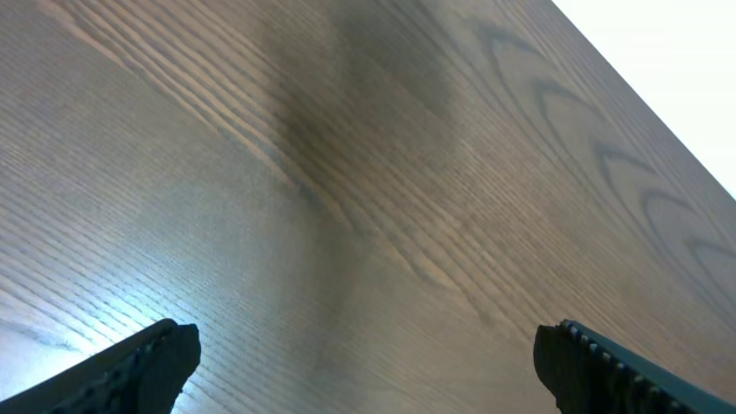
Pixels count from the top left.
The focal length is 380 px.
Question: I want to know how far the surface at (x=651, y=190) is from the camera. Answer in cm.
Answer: 47.8

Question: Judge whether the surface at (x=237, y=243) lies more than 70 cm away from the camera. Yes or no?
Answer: no

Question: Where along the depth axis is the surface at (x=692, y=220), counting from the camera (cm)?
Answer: 50.1

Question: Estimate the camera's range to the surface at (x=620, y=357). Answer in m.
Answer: 0.073

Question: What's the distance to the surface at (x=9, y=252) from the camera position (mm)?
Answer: 261

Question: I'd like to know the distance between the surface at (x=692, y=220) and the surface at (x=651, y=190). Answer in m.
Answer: 0.086

